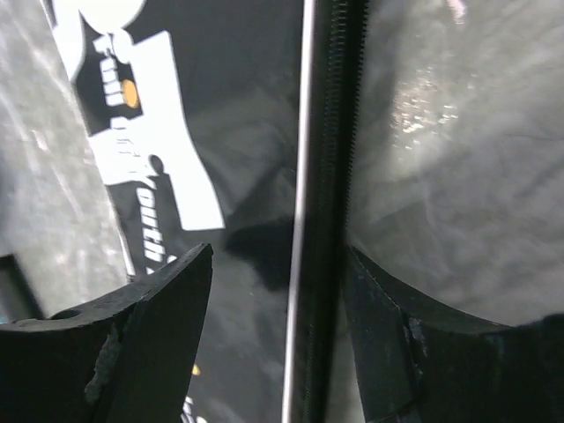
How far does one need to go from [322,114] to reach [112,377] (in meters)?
0.09

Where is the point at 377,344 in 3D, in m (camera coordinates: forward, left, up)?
(0.087, -0.022, -0.034)

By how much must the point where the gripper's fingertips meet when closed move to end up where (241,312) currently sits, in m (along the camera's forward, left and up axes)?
(0.006, 0.016, -0.028)

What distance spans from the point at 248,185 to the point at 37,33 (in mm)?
254

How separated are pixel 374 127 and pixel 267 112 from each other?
40 millimetres

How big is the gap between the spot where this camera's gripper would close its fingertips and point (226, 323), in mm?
46

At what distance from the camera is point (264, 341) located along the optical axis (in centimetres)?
14.9

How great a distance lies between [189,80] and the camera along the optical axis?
5.22 inches

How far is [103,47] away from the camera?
159 mm

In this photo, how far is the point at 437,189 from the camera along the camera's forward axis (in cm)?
11.9

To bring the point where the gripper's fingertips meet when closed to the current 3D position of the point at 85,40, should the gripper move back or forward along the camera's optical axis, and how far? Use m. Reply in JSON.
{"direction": "forward", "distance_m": 0.018}

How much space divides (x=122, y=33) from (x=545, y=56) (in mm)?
154

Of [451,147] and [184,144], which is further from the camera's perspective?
[184,144]

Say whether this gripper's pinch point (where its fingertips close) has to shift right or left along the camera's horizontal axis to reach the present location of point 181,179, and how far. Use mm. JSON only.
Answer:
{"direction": "left", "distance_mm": 43}

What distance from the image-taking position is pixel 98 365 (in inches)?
2.40

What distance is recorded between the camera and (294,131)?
0.11 meters

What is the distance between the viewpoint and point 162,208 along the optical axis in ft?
0.56

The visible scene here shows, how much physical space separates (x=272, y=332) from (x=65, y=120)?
0.26 metres

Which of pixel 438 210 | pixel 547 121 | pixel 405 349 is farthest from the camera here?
pixel 438 210

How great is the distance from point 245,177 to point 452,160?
0.238 feet

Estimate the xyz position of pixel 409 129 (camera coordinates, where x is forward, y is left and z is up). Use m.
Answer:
(0.118, -0.041, 0.027)

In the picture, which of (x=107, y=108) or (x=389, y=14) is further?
(x=107, y=108)

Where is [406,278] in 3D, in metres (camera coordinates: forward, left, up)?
(0.137, -0.047, -0.027)

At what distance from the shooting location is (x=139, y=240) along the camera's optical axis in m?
0.20

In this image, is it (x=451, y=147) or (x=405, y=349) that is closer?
(x=405, y=349)

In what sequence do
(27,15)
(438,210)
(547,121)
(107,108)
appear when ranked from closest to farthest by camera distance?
(547,121) < (438,210) < (107,108) < (27,15)

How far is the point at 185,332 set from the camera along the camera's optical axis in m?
0.11
